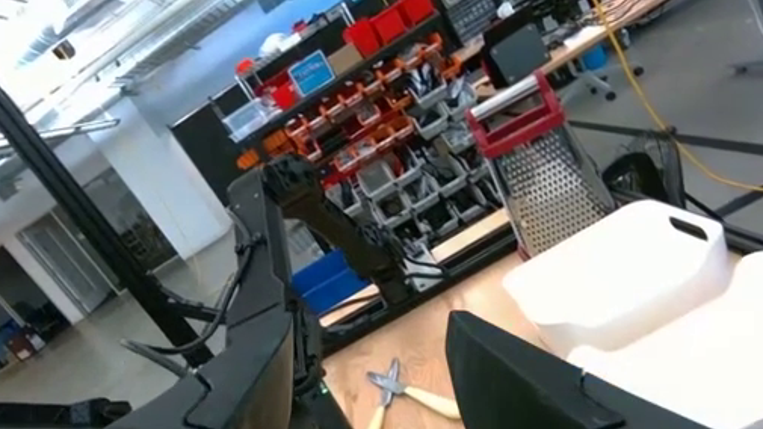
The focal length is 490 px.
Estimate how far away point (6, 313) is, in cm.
501.6
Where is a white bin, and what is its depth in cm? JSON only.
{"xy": [632, 272], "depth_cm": 52.0}
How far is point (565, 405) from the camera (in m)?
0.06
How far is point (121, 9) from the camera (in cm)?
423.5
